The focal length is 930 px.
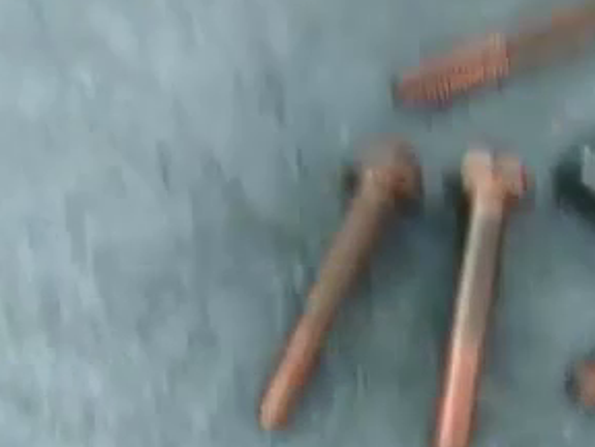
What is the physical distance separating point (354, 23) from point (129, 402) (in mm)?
114

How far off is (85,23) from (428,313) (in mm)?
117

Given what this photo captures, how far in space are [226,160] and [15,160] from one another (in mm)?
55

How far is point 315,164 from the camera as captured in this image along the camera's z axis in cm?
24.4

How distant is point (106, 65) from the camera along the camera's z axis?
0.248 m

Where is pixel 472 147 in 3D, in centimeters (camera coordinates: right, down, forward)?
(4.3, -1.8, 24.7)

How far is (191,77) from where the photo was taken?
24.8cm

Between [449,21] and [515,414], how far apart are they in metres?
0.101

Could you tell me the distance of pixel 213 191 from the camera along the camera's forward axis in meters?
0.240

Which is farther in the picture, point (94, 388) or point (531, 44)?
point (531, 44)

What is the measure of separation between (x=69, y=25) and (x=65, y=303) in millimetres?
75

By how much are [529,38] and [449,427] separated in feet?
0.317

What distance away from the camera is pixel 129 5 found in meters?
0.253

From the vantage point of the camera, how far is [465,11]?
25.7cm

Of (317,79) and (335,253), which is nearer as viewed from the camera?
(335,253)

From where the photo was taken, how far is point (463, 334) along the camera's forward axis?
226mm

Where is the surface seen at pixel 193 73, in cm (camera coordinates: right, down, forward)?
(-2.7, -3.9, 24.8)

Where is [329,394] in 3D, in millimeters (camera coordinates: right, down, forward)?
(8, 42, 229)

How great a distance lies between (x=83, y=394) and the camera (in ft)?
0.739

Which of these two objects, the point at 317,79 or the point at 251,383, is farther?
the point at 317,79

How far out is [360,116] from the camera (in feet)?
0.813
